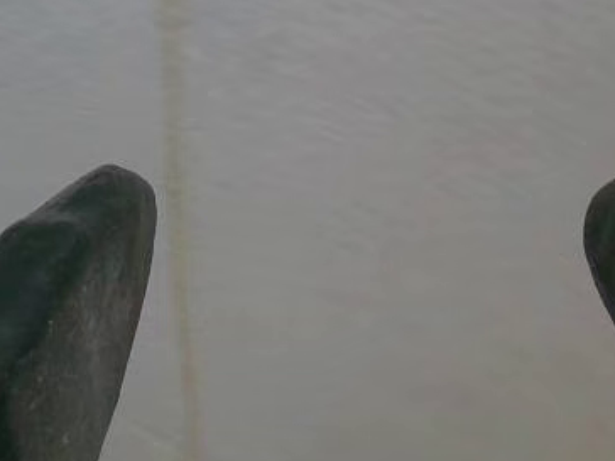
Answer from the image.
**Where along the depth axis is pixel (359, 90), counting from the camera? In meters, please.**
0.263 meters.

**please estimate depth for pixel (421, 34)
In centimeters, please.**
24.4 centimeters.

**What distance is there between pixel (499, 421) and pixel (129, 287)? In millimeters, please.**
293 millimeters.

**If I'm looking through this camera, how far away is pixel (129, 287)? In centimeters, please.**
9.0 centimeters.

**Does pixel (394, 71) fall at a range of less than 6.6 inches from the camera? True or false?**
False.

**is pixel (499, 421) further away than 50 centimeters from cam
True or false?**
False.

